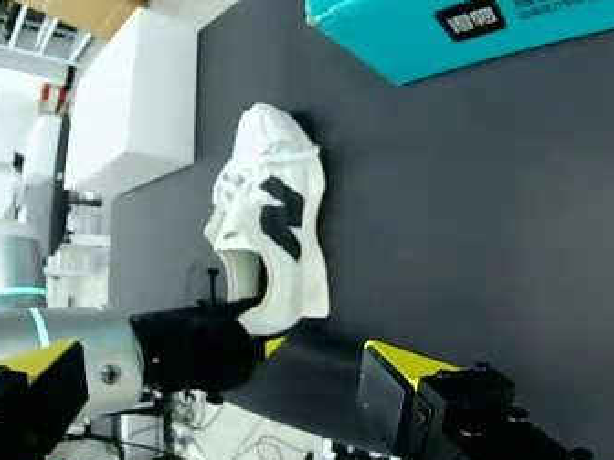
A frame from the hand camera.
camera-nearest of the shoe @ x=271, y=214 and the teal shoebox @ x=499, y=10 ... the teal shoebox
the spot at pixel x=209, y=261 distance to camera ... 61.9cm
farther item, the spot at pixel x=295, y=31 vs the spot at pixel x=143, y=216 ... the spot at pixel x=143, y=216
the spot at pixel x=285, y=146 camera depth ... 44.8cm
the spot at pixel x=404, y=243-to-spot at pixel x=267, y=440 depth gap ... 110.2cm
the spot at pixel x=432, y=84 distance from lens ... 38.7cm
